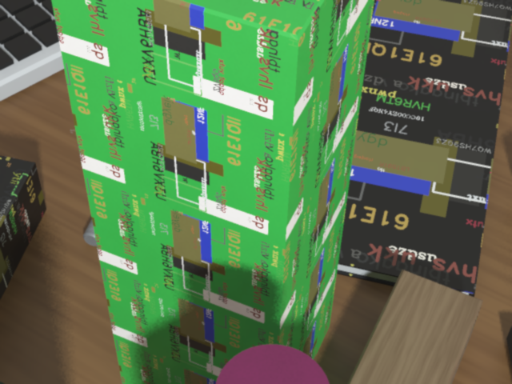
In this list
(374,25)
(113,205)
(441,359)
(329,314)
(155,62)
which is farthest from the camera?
(374,25)

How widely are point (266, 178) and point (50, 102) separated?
0.30m

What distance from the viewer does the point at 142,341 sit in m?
0.39

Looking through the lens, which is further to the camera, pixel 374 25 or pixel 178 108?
pixel 374 25

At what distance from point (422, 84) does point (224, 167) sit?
0.952 feet

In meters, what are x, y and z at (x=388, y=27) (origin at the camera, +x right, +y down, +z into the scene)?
(0.081, -0.101, 0.580)

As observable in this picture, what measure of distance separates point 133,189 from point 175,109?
48mm

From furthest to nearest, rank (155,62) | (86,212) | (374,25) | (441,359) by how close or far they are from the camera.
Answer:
(374,25)
(86,212)
(441,359)
(155,62)

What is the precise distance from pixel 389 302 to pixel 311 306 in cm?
5.2

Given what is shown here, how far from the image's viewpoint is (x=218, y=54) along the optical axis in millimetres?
249

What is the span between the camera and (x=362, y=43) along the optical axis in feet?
1.00

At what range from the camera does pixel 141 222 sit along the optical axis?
32.3 centimetres

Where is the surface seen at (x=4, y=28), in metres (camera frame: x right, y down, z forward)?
(-0.150, -0.097, 0.562)

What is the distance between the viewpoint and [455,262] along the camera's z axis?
0.46 metres

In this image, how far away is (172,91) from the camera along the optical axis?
0.27 m

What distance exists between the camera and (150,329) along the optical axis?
37.5 cm

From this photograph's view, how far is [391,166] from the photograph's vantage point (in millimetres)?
505

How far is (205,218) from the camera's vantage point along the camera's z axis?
0.30 meters

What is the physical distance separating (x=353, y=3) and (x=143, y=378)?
0.679 ft

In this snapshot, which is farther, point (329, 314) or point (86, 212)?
point (86, 212)

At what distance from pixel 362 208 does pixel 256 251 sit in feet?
0.61

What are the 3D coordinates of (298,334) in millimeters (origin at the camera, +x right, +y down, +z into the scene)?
(17, 57, 375)
